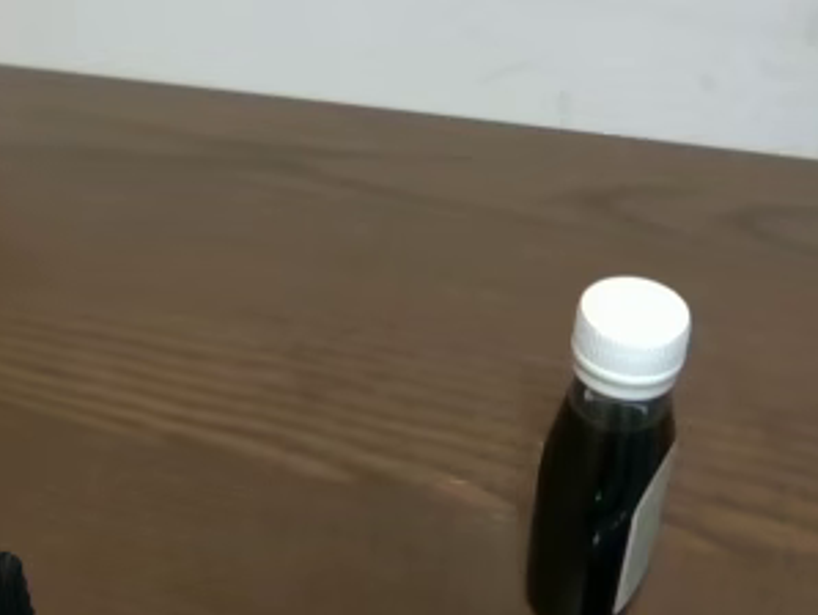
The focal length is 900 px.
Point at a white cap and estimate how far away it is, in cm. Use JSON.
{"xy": [632, 317], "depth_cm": 23.0}
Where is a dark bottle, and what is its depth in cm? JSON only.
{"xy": [608, 446], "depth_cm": 24.0}
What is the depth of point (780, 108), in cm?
56.5
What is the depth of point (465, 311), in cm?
42.3
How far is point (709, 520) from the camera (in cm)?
31.8
